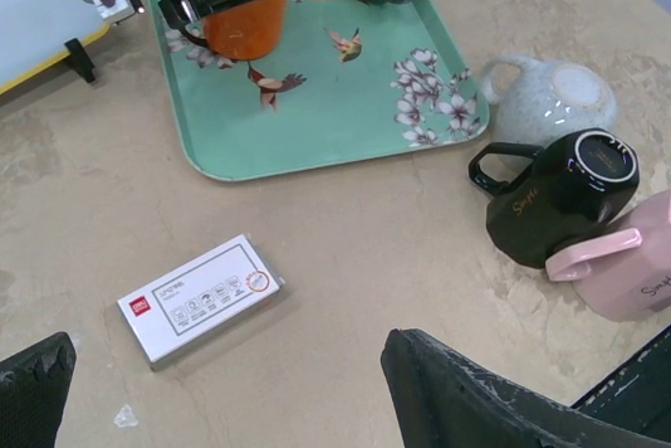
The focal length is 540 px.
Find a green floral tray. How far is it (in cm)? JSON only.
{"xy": [352, 97], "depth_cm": 54.6}
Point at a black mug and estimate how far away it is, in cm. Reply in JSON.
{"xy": [552, 208], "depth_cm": 41.8}
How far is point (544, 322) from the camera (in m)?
0.458
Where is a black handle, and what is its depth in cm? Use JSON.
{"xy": [493, 185], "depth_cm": 49.5}
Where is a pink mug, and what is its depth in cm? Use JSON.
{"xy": [670, 248], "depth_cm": 38.6}
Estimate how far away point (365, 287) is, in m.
0.459
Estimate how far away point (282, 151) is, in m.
0.510
